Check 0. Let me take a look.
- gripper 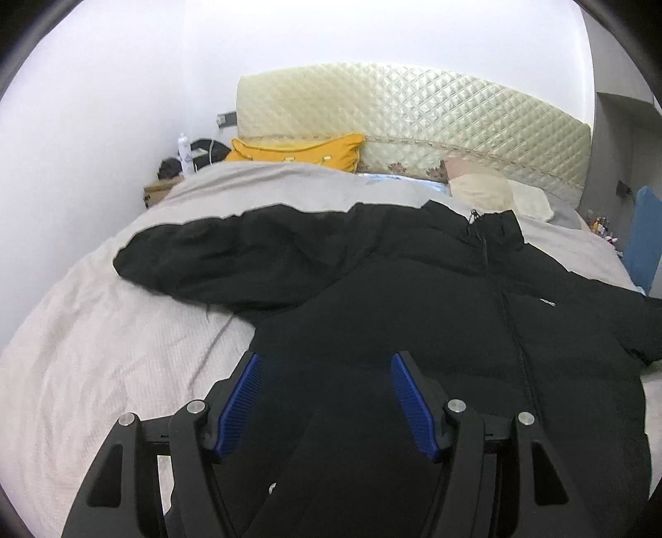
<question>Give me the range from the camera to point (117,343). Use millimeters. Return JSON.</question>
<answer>{"result_mm": 282}</answer>
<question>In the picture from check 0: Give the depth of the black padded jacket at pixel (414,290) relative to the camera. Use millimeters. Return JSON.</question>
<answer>{"result_mm": 276}</answer>
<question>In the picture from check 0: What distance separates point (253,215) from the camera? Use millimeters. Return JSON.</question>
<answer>{"result_mm": 356}</answer>
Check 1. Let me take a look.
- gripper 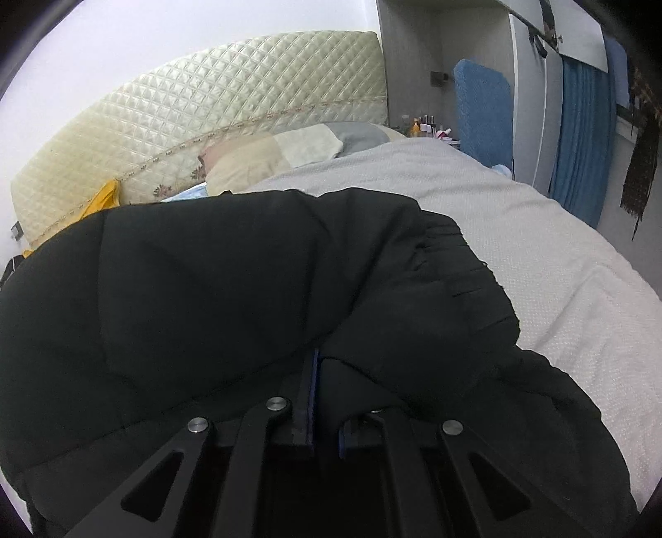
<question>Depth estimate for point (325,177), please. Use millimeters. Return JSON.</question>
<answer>{"result_mm": 513}</answer>
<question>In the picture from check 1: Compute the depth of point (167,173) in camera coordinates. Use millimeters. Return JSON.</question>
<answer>{"result_mm": 728}</answer>
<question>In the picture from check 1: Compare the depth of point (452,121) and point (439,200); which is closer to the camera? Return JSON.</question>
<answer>{"result": "point (439,200)"}</answer>
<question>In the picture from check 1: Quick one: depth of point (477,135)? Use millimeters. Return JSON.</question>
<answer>{"result_mm": 631}</answer>
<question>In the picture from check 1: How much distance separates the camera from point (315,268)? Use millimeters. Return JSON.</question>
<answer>{"result_mm": 130}</answer>
